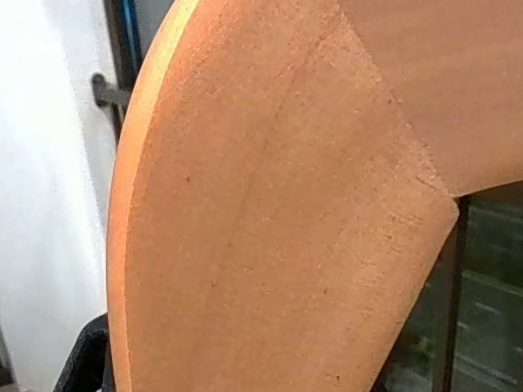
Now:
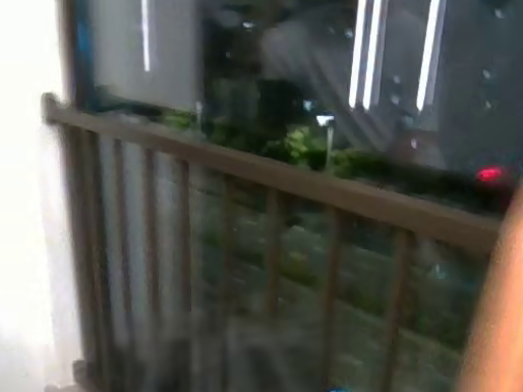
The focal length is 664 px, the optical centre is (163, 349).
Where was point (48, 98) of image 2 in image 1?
[97, 79]
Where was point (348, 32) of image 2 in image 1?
out of view
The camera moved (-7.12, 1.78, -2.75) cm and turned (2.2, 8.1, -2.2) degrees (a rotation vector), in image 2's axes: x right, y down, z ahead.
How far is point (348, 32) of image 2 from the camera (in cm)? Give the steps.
Same point in image 1: out of view, so can't triangulate
Depth ≈ 87.2 cm
